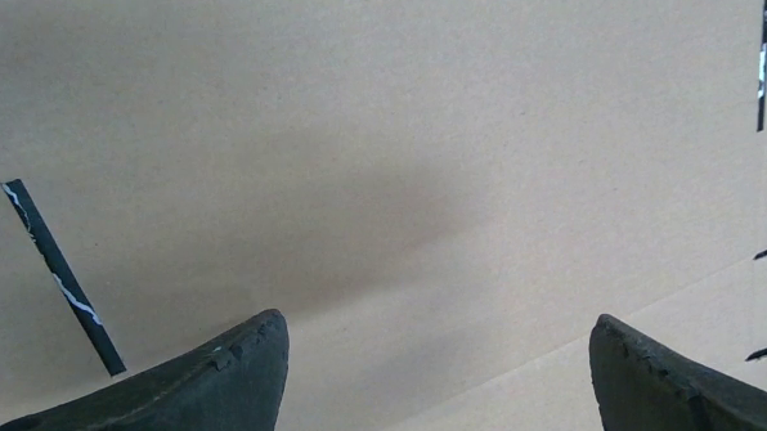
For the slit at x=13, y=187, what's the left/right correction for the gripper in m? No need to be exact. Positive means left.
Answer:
0.10
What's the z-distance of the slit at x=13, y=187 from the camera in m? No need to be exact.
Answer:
0.13
